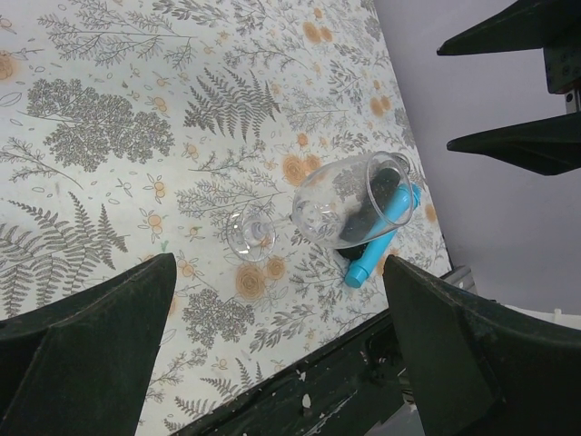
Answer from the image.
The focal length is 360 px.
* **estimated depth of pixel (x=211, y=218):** 0.40 m
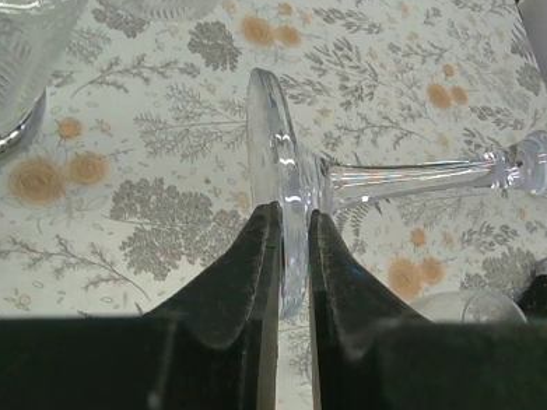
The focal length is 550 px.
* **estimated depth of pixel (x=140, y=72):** 0.52 m
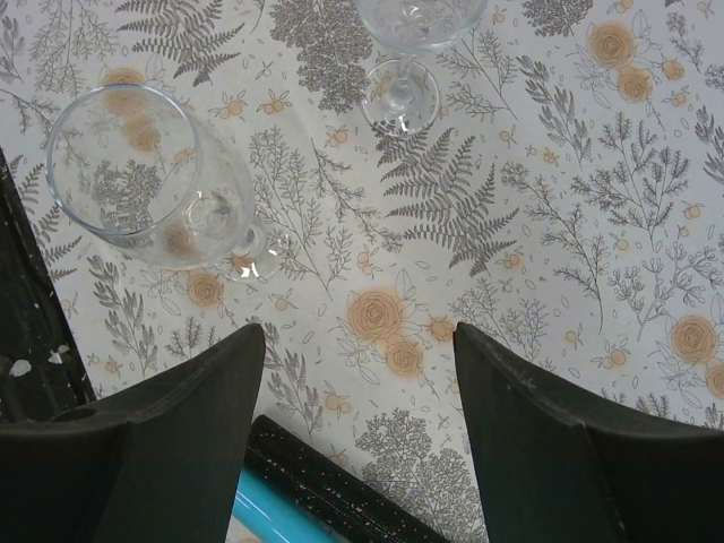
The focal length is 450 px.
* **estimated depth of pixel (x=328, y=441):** 0.36 m
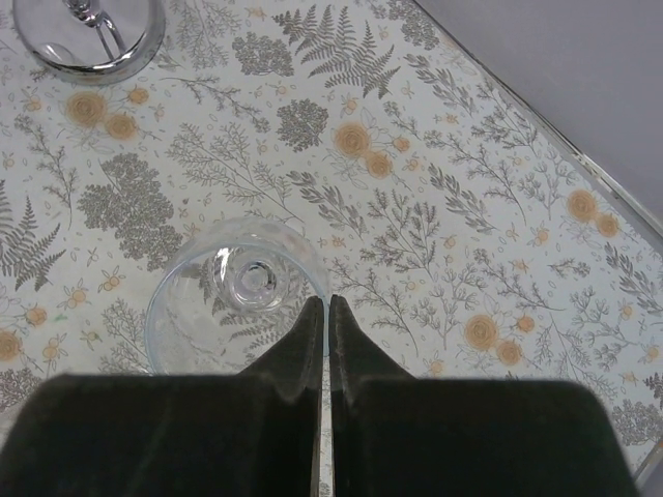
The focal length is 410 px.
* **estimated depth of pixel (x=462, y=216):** 0.47 m
